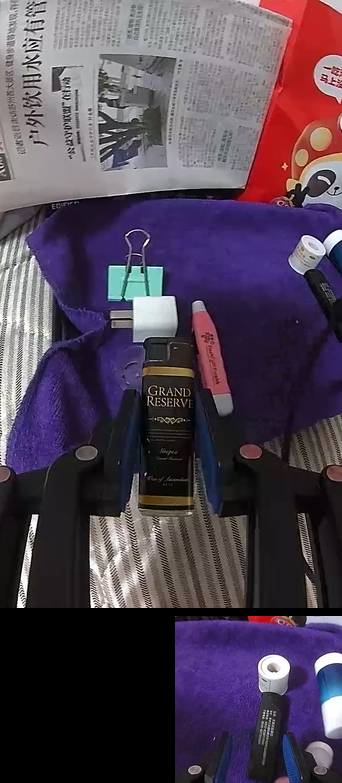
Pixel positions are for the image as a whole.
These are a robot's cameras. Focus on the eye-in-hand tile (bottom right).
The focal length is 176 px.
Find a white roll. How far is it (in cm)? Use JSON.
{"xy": [273, 674], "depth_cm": 15.0}
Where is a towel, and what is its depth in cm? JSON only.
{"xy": [202, 659], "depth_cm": 20.3}
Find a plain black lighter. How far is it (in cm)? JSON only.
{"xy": [267, 735], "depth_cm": 14.0}
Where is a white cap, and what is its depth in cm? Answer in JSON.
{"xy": [321, 752], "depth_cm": 11.8}
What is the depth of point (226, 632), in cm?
19.2
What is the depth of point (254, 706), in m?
0.167
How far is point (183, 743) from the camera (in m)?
0.152
